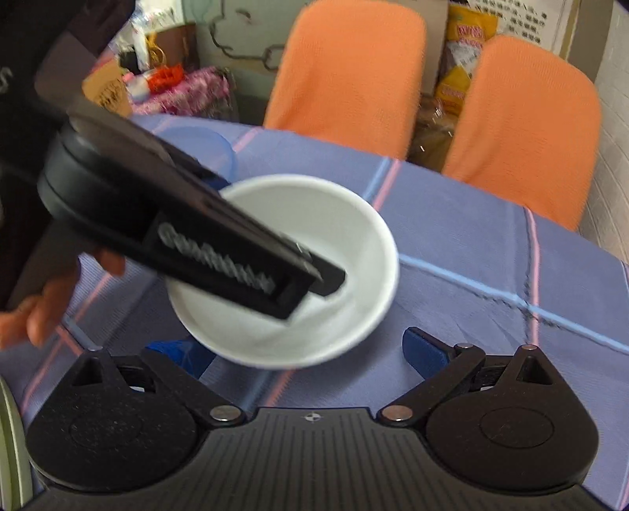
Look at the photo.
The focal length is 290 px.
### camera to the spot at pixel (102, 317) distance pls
162 millimetres

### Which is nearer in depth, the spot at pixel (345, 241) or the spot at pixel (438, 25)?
The spot at pixel (345, 241)

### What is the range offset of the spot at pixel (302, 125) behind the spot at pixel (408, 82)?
184 millimetres

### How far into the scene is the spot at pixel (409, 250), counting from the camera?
197 millimetres

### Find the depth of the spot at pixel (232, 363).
150 millimetres

